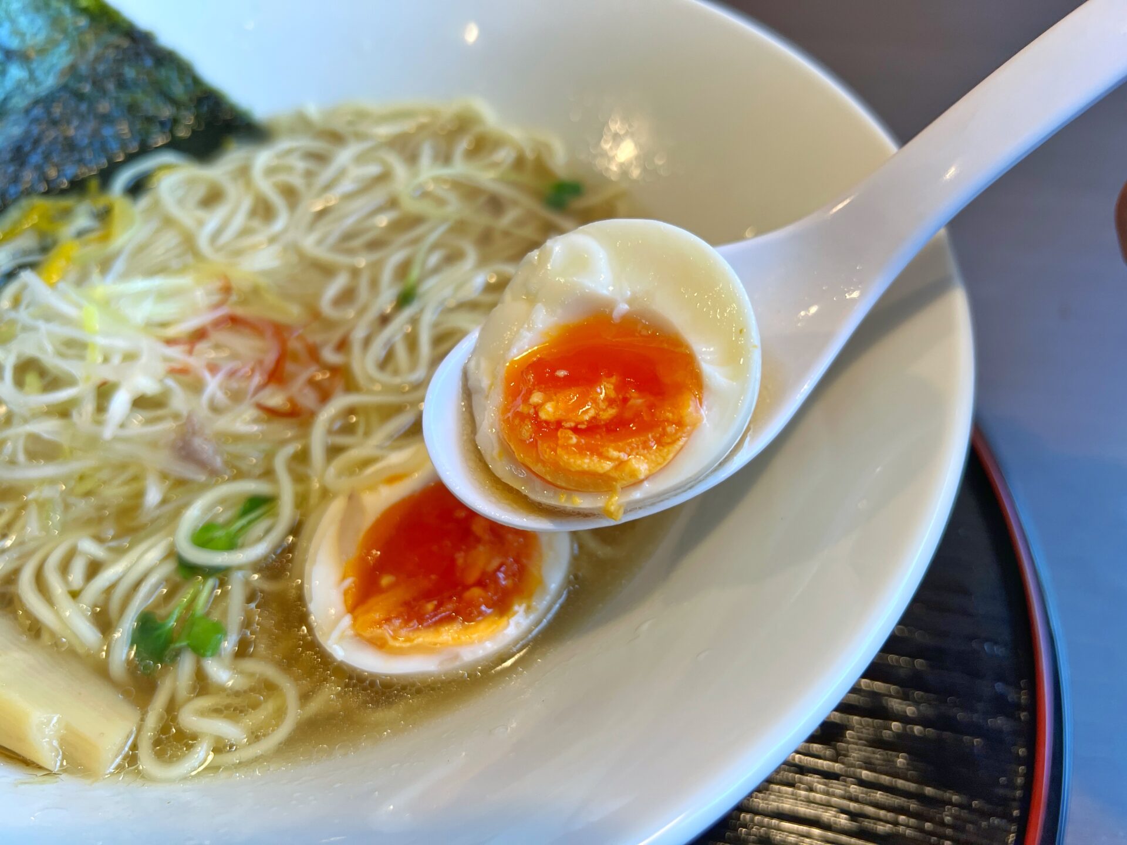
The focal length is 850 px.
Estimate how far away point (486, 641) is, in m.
0.138
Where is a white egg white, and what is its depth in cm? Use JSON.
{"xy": [619, 290], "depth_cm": 13.0}
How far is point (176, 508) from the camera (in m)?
0.158
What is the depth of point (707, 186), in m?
0.172
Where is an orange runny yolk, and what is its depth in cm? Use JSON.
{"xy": [602, 404], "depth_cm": 12.6}
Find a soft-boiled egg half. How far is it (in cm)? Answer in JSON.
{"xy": [614, 366], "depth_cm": 12.8}
